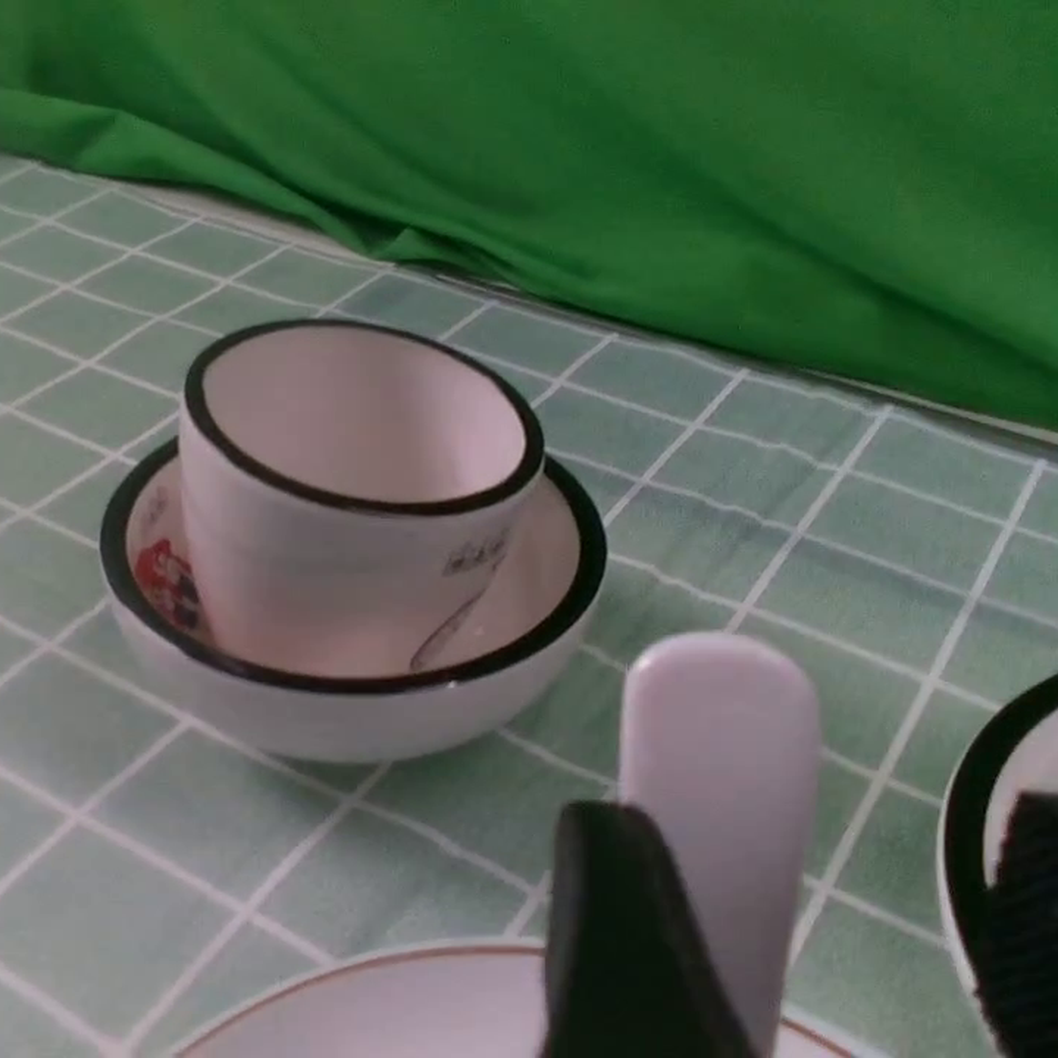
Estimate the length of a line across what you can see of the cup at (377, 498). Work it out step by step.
True span ≈ 7.2 cm
Endpoints: (181, 498), (526, 498)
Span in pixels = 526 - 181 = 345 px
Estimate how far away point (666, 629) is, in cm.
35.4
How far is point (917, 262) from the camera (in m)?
0.43
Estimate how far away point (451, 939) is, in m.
0.28
